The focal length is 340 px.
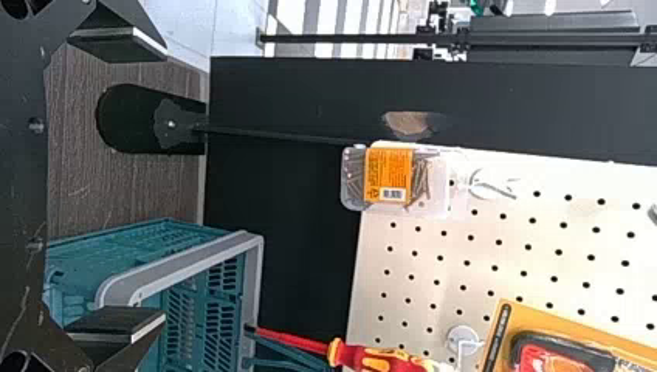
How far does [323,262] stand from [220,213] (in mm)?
183

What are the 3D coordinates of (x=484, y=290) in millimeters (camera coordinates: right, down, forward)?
(175, 119, 375)

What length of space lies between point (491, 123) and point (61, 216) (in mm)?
491

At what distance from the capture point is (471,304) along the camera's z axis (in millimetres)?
380

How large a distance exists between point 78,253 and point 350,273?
1.015 feet

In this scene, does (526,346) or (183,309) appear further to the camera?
(183,309)

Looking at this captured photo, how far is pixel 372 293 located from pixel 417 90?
10.35 inches

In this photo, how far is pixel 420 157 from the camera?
30.4 cm

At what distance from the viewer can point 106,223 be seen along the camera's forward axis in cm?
39.0

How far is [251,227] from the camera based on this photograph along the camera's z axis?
0.510m

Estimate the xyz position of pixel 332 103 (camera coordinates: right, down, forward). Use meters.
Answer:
(0.005, -0.114, 0.467)

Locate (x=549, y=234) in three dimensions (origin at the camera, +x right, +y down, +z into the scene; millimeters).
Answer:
(235, 53, 355)

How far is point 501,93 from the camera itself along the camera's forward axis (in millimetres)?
399

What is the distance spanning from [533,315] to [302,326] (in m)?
0.307

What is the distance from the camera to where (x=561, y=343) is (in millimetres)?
276

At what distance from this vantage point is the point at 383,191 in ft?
1.020

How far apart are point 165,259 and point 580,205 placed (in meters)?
0.412

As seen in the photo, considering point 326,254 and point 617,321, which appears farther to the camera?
point 326,254

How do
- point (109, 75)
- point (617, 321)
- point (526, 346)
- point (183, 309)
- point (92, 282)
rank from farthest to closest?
point (183, 309) → point (109, 75) → point (617, 321) → point (526, 346) → point (92, 282)

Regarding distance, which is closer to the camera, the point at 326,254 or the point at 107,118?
the point at 107,118

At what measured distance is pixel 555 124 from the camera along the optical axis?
0.382 metres

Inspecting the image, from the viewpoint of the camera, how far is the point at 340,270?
46.1 cm

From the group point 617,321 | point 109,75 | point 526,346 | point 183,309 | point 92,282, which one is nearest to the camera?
point 92,282
